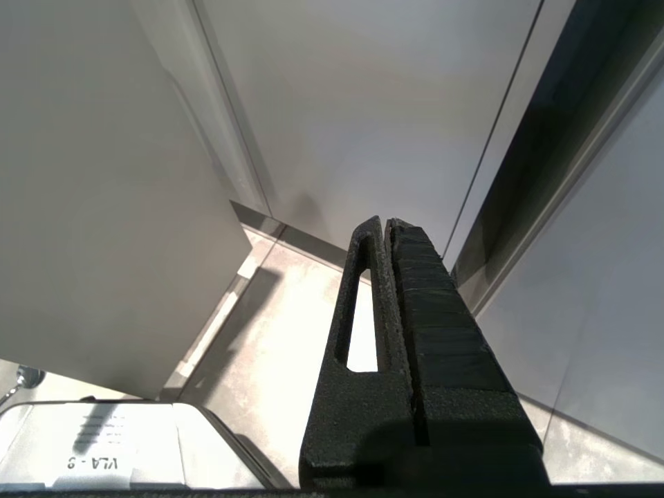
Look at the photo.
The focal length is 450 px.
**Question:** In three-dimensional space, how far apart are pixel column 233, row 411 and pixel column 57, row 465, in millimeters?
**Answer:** 315 mm.

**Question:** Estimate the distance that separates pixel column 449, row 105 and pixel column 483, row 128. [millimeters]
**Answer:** 41 mm.

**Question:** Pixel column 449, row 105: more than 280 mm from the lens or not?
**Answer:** Yes.

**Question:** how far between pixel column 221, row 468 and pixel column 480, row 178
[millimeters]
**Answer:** 454 mm.

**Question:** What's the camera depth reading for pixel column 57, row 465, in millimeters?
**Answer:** 545 mm.

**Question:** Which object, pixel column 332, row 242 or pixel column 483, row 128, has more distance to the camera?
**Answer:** Pixel column 332, row 242.

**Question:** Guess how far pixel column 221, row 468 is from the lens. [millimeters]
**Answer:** 532 mm.

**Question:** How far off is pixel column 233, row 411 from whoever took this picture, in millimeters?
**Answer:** 819 mm.

